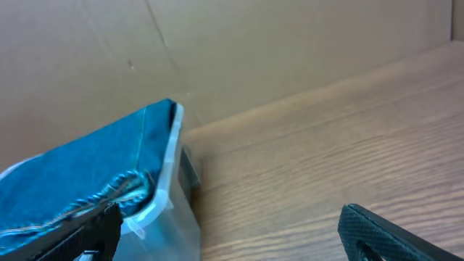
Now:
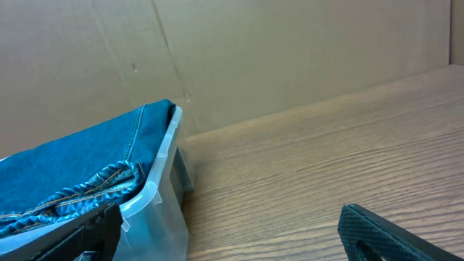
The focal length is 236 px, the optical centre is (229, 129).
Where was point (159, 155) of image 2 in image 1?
[166, 160]
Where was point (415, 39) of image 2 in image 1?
[415, 17]
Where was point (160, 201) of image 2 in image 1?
[172, 206]
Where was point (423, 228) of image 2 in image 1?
[423, 215]
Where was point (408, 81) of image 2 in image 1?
[409, 61]
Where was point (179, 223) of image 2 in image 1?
[190, 222]
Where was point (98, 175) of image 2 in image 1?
[109, 186]
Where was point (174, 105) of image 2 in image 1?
[175, 103]
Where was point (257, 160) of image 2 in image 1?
[260, 152]
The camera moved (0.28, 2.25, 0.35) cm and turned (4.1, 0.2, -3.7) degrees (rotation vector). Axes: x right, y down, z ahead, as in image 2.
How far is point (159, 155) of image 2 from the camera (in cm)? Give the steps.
Match in image 1: (166, 160)
Lens distortion: small
Corrected for the turn = (166, 160) rotated by (-4.1, -0.2, 3.7) degrees = (162, 173)
Disparity in y = 173 − 155 = 18 px
Pixels from centre = 173 − 129 = 44 px
Depth = (focal length × move down − pixels from centre × move ahead) / disparity = (236 × 2.25 − 44 × 0.35) / 18 = (531 − 15.4) / 18 = 515.6 / 18 = 28.6 cm
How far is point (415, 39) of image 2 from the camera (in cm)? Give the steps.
Match in image 1: (415, 17)
Lens distortion: small
Corrected for the turn = (415, 17) rotated by (-4.1, -0.2, 3.7) degrees = (414, 49)
Disparity in y = 49 − 39 = 10 px
Pixels from centre = 49 − 129 = -80 px
Depth = (focal length × move down − pixels from centre × move ahead) / disparity = (236 × 2.25 − (-80) × 0.35) / 10 = (531 − (-28)) / 10 = 559 / 10 = 55.9 cm
